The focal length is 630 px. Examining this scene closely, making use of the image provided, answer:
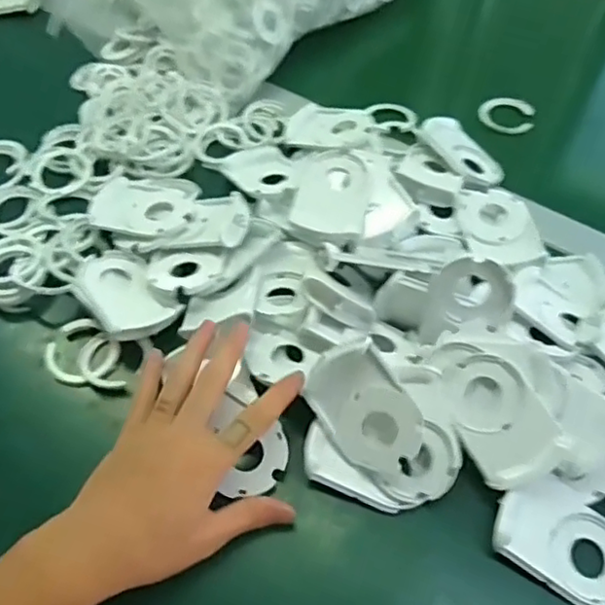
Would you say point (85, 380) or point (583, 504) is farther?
point (85, 380)

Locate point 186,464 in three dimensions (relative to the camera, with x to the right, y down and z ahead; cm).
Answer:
(-6.9, 9.6, 37.3)

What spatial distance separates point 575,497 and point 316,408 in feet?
0.574

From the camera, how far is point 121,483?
364 mm

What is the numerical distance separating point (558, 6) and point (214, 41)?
5.257ft

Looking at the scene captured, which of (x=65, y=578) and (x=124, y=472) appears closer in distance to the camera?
(x=65, y=578)

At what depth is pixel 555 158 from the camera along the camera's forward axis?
2.264 meters

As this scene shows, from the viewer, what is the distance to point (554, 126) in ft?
7.098

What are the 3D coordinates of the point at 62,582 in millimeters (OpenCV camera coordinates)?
(-124, 145, 326)

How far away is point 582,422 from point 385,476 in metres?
0.137

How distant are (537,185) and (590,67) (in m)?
0.438

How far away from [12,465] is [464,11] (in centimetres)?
90.3

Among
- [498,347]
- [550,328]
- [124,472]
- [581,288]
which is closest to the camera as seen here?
[124,472]

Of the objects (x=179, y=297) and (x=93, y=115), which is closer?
(x=179, y=297)

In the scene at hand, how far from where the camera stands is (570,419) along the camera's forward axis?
41.7cm

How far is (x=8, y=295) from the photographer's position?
0.483 meters

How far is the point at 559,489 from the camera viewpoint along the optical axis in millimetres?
403

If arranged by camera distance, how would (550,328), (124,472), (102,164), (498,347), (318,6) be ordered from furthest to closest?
(318,6) → (102,164) → (550,328) → (498,347) → (124,472)

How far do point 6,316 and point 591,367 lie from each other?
1.437ft

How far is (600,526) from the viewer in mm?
396

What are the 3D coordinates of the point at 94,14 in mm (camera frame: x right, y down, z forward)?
(-235, -326, 712)

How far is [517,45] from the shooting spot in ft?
6.391

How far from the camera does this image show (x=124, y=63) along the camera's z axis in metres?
0.696
